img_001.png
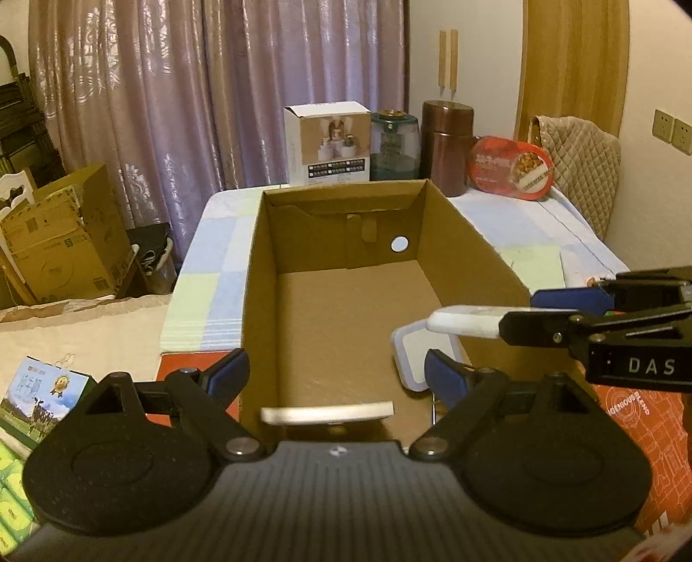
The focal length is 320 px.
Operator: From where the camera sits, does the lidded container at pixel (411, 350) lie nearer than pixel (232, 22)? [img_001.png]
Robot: yes
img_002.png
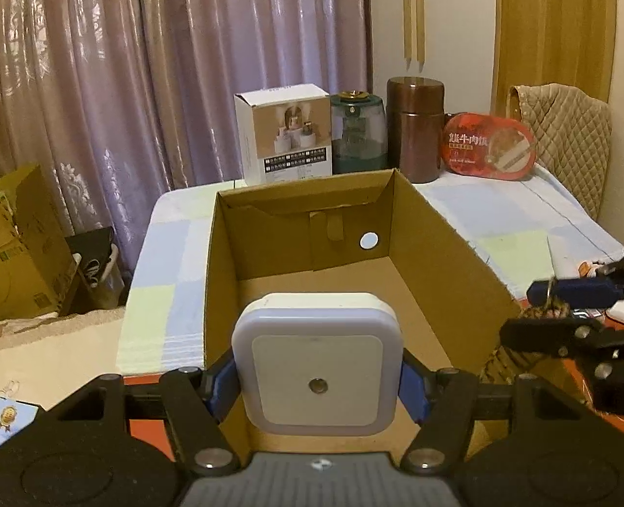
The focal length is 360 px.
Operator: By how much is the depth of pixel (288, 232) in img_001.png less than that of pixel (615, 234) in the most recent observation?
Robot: 45 cm
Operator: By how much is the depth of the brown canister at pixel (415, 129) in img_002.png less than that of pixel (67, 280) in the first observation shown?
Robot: 18 cm
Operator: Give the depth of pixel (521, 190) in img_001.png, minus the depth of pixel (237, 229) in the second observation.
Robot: 21 cm
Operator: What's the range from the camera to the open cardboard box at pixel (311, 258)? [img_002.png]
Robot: ~45 cm
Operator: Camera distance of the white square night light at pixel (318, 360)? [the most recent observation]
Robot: ~12 cm
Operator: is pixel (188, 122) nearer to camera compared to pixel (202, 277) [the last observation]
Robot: no
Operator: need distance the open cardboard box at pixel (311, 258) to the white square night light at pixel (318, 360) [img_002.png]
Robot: ~34 cm
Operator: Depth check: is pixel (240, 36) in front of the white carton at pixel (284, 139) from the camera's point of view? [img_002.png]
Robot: no
